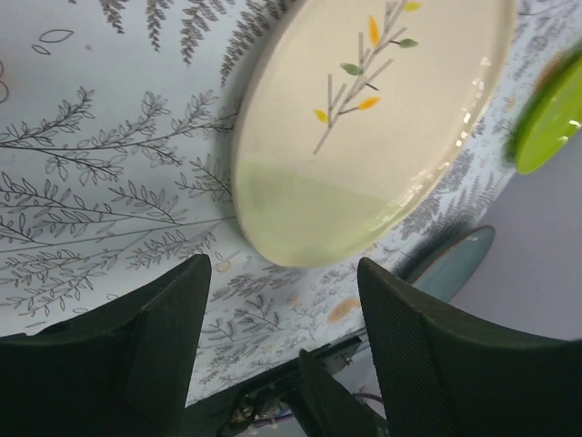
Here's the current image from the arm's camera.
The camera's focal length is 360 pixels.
> What's the camera's distance to the point at (x=293, y=35)?
Around 14 centimetres
> Between the point at (x=93, y=25) and the point at (x=114, y=127), which is nearer the lens?
The point at (x=93, y=25)
> How far apart, point to point, are the point at (x=306, y=97) and the point at (x=384, y=148)?
Around 8 centimetres
